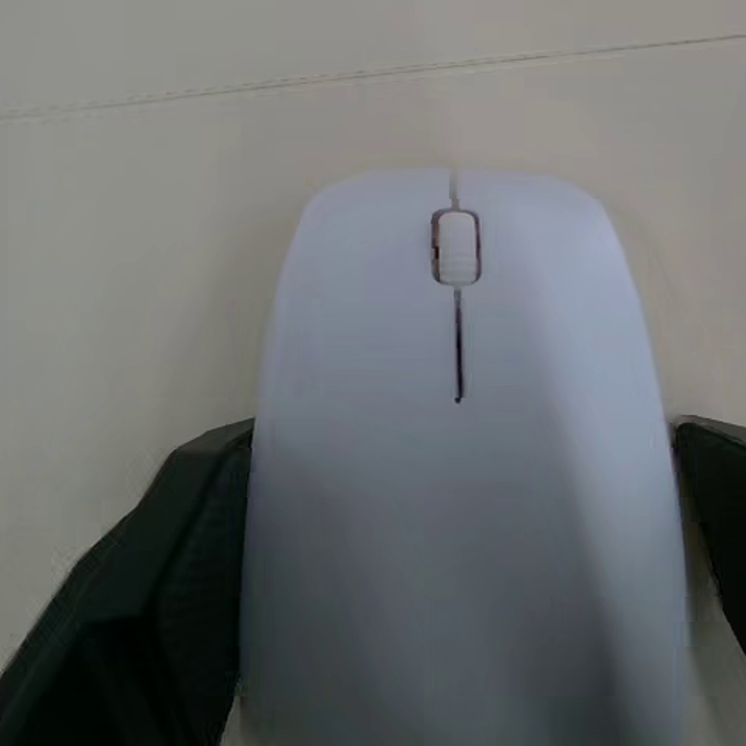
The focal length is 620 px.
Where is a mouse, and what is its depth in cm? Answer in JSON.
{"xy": [463, 568], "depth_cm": 7.2}
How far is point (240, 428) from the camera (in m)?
0.093
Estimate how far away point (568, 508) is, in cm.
7.4
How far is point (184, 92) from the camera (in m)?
0.148
